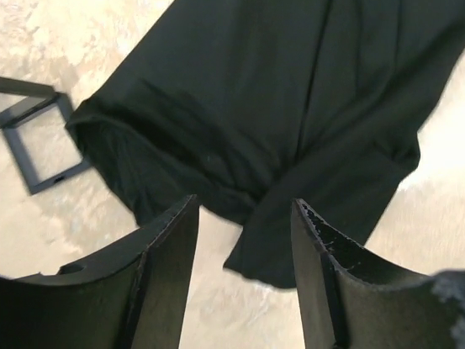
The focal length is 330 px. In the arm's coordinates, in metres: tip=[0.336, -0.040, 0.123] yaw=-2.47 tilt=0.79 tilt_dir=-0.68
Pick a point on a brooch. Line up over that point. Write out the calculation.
Brooch: pixel (34, 148)
Where the gripper would land: (277, 173)
Offset right in the picture ≈ -0.223 m
Offset up in the picture ≈ 0.014 m
Picture right, in the arm's axes = (cos(yaw), sin(yaw)) = (cos(-2.47), sin(-2.47)) = (-0.783, -0.622)
Picture up, in the arm's axes = (-sin(yaw), cos(yaw)) = (0.622, -0.783)
Move = offset right * picture right + offset up * picture up = -0.223 * (-0.783, -0.622) + 0.014 * (0.622, -0.783) = (0.183, 0.128) m
Target = tip + move = (0.336, -0.040) + (0.183, 0.128) = (0.519, 0.088) m
Distance to move = sqrt(0.183^2 + 0.128^2) = 0.223 m
Lined up before the move (within 0.02 m)? 0.223 >= 0.02, so no
